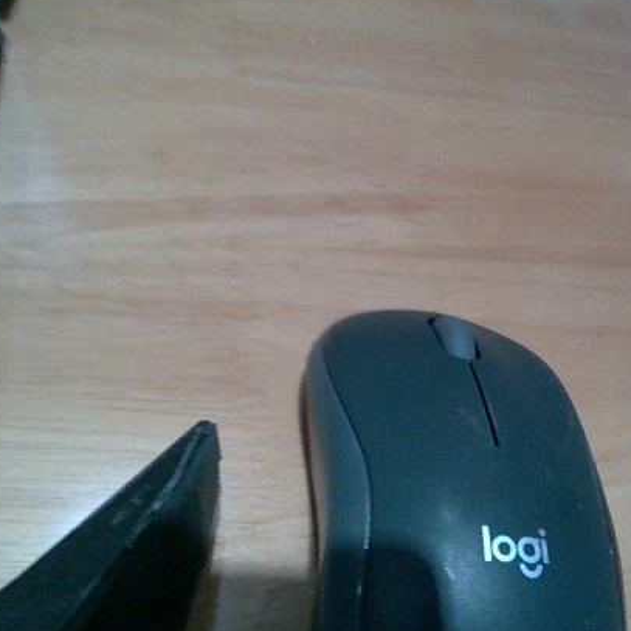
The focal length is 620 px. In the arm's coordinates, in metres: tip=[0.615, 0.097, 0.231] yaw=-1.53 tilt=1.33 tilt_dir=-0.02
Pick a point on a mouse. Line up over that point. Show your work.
Mouse: pixel (459, 504)
Spot straight below the gripper: (401, 485)
Gap right in the picture ≈ 0.010 m
Gap up in the picture ≈ -0.003 m
Picture right, in the arm's axes = (cos(yaw), sin(yaw)) = (cos(-1.53), sin(-1.53)) = (0.041, -0.999)
Picture up, in the arm's axes = (-sin(yaw), cos(yaw)) = (0.999, 0.041)
Move = gap right · picture right + gap up · picture up = 0.010 · (0.041, -0.999) + (-0.003) · (0.999, 0.041) = (-0.003, -0.010) m
Target = tip + move = (0.615, 0.097) + (-0.003, -0.010) = (0.612, 0.087) m
Length of the move = √((-0.003)² + (-0.010)²) = 0.010 m
Lined up before moving (within 0.02 m)? 0.010 < 0.02, so yes
